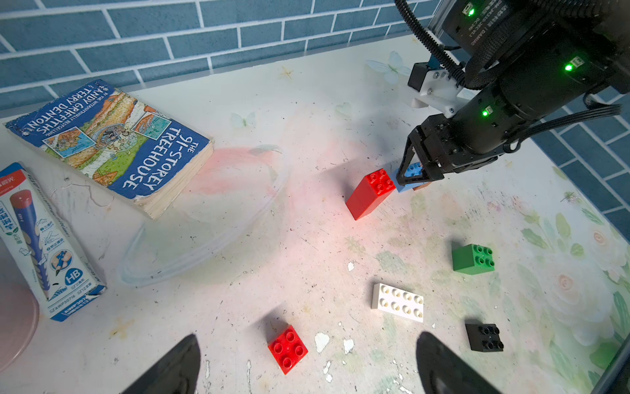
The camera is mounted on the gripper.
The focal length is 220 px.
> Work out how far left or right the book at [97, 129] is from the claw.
282 millimetres to the left
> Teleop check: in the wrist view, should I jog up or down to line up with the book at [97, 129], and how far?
46 millimetres up
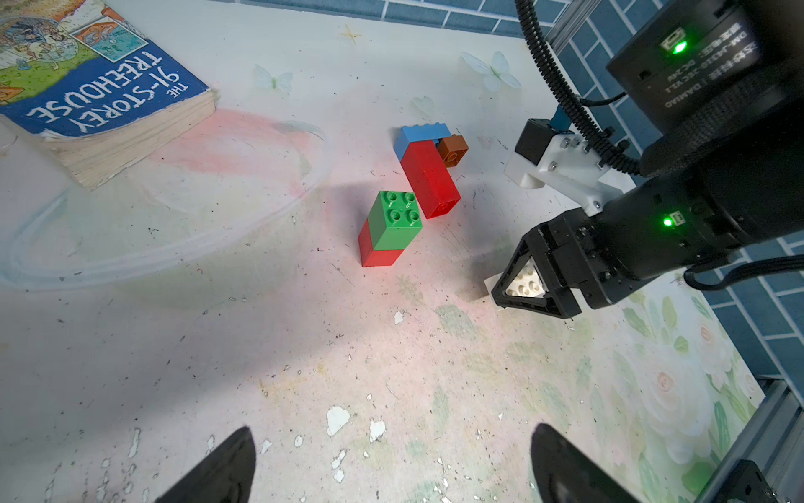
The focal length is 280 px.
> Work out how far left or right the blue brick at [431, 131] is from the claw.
46 millimetres to the right
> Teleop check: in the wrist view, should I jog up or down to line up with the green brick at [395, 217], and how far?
21 millimetres up
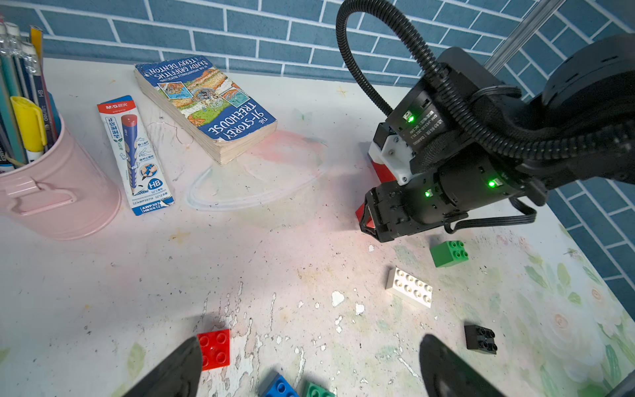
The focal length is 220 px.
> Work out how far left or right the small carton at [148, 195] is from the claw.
216 millimetres to the left
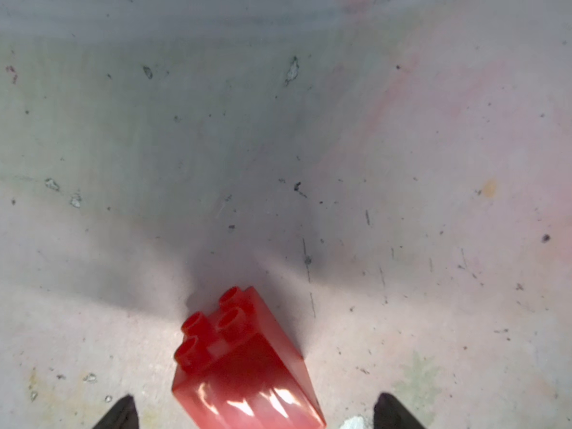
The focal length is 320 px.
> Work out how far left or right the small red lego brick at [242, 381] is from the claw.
4 millimetres to the left
